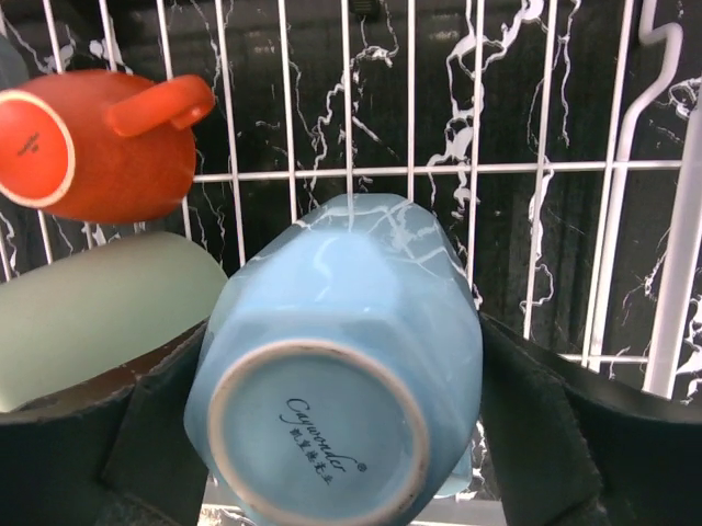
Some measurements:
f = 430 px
**Question:** Once the picture is rotated 180 degrees, which would have the larger top-origin y pixel value, the orange mug at (93, 148) or the pale green cup?
**Answer:** the orange mug

**Question:** If the two objects were slid sideways until they lined up along the camera's line of sight, which would be blocked from view, the pale green cup or the light blue mug at (340, 373)?
**Answer:** the pale green cup

**Question:** Comparing closeness to the camera, which of these claims is a mistake: the light blue mug at (340, 373) is nearer or the pale green cup is nearer?
**Answer:** the pale green cup is nearer

**Question:** To drag the pale green cup toward the middle of the image, which side of it do you hold, left or right?
**Answer:** right

**Question:** Stitching this image onto the left end of a panorama, would the pale green cup sit nearer the stitch line than the far edge?
**Answer:** no

**Question:** Would shifting the orange mug at (93, 148) a little to the left in the picture bring it closer to the light blue mug at (340, 373) there?
**Answer:** no

